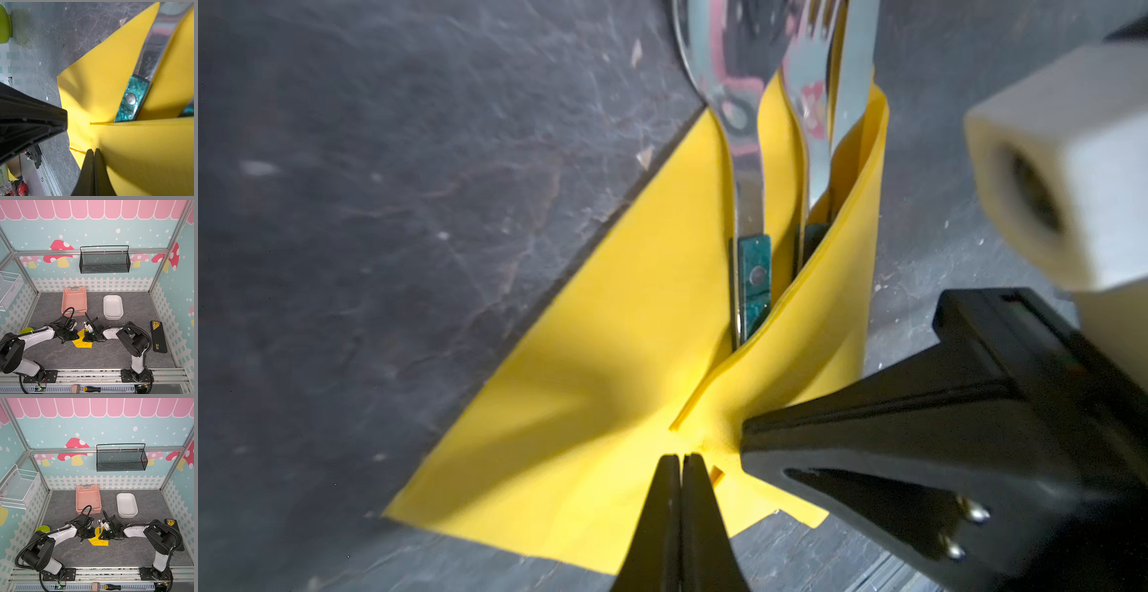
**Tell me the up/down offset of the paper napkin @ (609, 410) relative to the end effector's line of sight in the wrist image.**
up: 0.7 cm

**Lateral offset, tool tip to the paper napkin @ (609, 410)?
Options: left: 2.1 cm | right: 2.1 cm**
left: 2.1 cm

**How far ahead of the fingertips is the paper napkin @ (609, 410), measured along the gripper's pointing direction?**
1.7 cm

